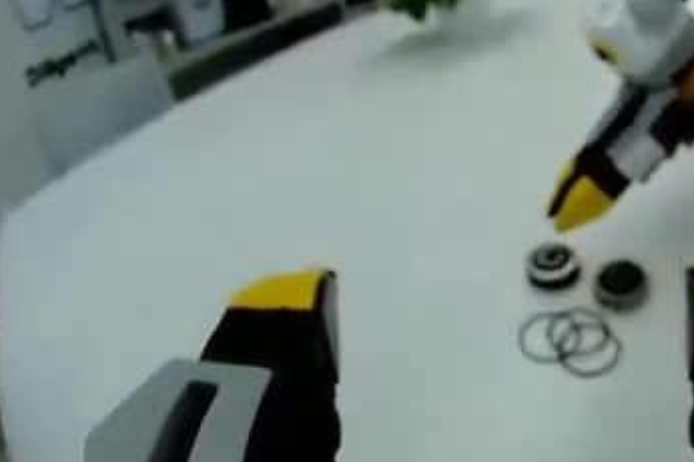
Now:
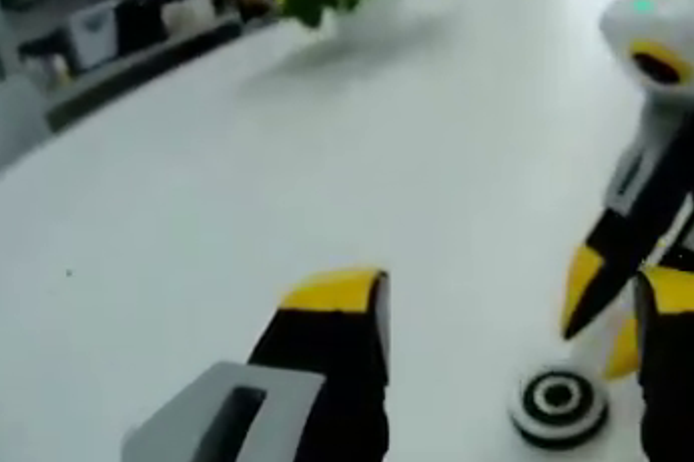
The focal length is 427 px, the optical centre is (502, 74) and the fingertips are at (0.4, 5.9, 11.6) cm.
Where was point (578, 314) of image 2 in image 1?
[555, 202]
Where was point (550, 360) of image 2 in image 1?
[549, 239]
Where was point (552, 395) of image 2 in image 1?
[548, 256]
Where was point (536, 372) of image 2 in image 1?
[541, 245]
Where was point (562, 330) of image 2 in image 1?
[548, 212]
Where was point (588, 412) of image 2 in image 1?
[566, 265]
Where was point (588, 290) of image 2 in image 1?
[562, 188]
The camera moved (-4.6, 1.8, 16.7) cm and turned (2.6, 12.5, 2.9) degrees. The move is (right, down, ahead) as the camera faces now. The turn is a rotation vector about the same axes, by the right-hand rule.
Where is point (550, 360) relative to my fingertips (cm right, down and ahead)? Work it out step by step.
In image 1: (549, 239)
Lens distortion: too large to triangulate
Depth: about 16.3 cm
Right of the camera: about 2.2 cm
Down from the camera: about 13.1 cm
From the fingertips = (right, down, depth) - fingertips = (2.2, 13.1, 16.3) - (0.4, 5.9, 11.6) = (1.8, 7.2, 4.7) cm
Between the fingers? no
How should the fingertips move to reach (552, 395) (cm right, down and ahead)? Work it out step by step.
In image 1: (548, 256)
Lens distortion: too large to triangulate
Depth: about 14.6 cm
Right of the camera: about 2.2 cm
Down from the camera: about 13.9 cm
From the fingertips = (right, down, depth) - fingertips = (2.2, 13.9, 14.6) - (0.4, 5.9, 11.6) = (1.8, 8.0, 3.0) cm
Between the fingers? no
